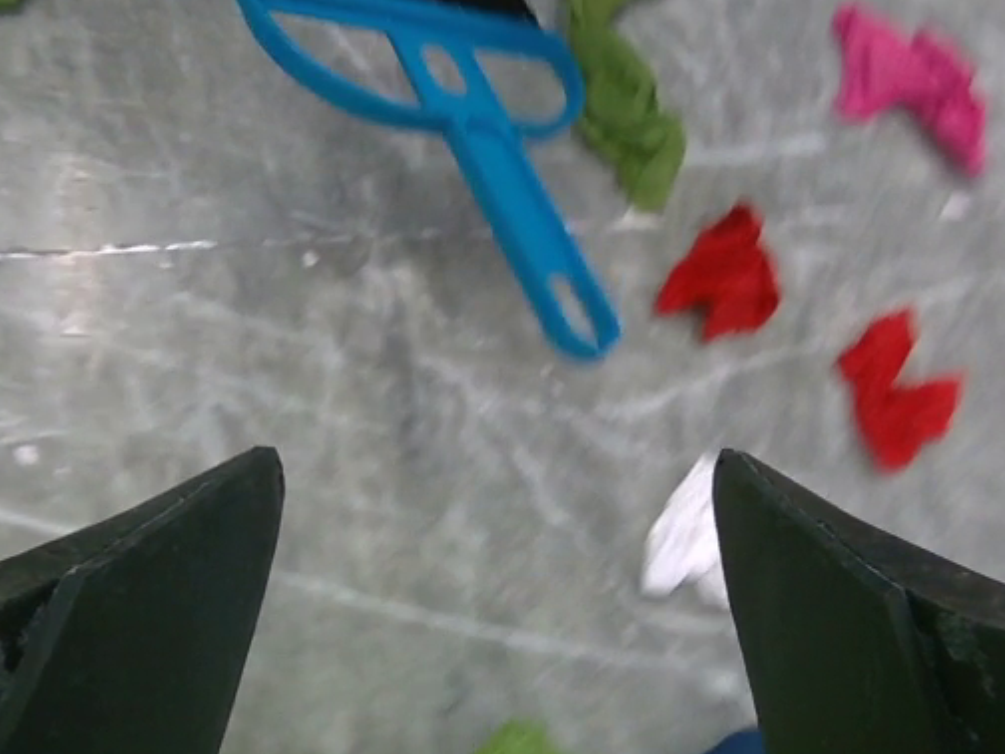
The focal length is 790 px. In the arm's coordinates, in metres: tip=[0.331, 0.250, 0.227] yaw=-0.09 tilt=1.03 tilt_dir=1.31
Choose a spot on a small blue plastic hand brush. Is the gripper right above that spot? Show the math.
Small blue plastic hand brush: at (423, 2)
Spot straight below the gripper: (381, 477)
Gap right in the picture: about -0.006 m (measured parallel to the ground, though from here the point appears right of the landing spot)
Gap up in the picture: about 0.135 m
Picture right, in the arm's axes = (cos(yaw), sin(yaw)) = (cos(-0.09), sin(-0.09)) = (0.996, -0.090)
Picture up, in the arm's axes = (-sin(yaw), cos(yaw)) = (0.090, 0.996)
Move = gap right * picture right + gap up * picture up = -0.006 * (0.996, -0.090) + 0.135 * (0.090, 0.996) = (0.006, 0.135) m
New position = tip + move = (0.331, 0.250) + (0.006, 0.135) = (0.337, 0.385) m
Length of the move = sqrt(0.006^2 + 0.135^2) = 0.135 m
Lined up (within 0.02 m)? 0.135 >= 0.02, so no
